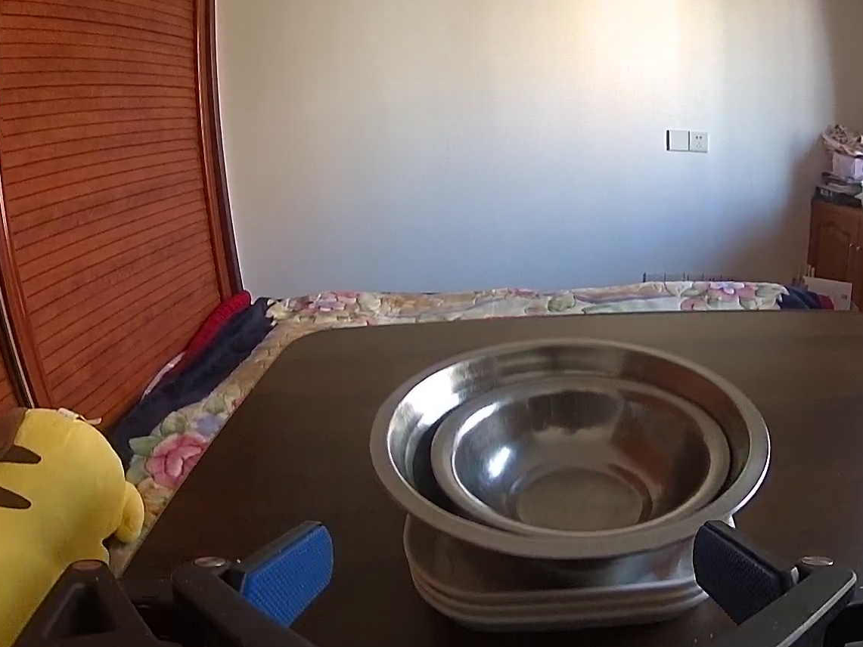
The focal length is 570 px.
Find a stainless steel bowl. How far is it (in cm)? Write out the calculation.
Pixel: (580, 453)
Endpoints: (431, 453), (730, 453)
Span in the image = 730 − 431 = 299 px
Physical span ≈ 13.7 cm
Distance from the camera = focal length × physical span / span in the image = 570 × 13.7 / 299 = 26.1 cm
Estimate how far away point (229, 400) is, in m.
0.907
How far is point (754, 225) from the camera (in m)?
2.157
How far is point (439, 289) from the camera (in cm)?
227.8
